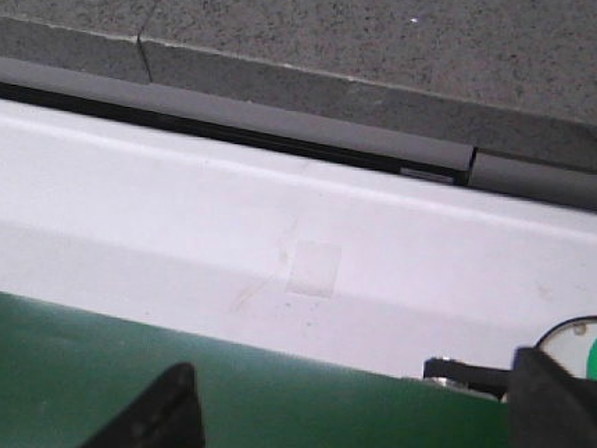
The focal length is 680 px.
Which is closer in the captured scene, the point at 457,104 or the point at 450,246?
the point at 457,104

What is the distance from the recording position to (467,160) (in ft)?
1.545

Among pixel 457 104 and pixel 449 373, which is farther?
pixel 457 104

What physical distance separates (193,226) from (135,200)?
47 mm

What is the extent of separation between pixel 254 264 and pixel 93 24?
181mm

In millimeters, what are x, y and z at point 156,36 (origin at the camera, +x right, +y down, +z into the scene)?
(-88, -116, 433)

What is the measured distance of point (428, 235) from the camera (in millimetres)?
459

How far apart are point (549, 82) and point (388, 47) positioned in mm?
101

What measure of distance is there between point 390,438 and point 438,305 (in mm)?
128

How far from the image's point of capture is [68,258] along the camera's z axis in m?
0.456

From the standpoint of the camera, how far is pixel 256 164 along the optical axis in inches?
19.51

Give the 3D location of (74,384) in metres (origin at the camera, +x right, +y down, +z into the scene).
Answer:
(-0.107, 0.077, 0.339)

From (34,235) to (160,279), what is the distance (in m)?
0.092

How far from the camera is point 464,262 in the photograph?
17.54 inches

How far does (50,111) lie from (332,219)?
0.754ft

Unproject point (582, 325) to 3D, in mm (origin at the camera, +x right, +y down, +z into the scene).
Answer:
(176, 63, 414)

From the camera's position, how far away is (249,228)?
0.466 m

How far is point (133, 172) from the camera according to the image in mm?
494

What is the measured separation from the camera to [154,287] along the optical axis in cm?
44.3

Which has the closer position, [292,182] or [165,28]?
[165,28]

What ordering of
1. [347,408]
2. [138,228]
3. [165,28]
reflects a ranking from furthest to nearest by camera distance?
1. [138,228]
2. [165,28]
3. [347,408]

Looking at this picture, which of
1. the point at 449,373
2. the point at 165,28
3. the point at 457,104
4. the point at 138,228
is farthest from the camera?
the point at 138,228

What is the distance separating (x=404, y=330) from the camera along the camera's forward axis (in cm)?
42.0
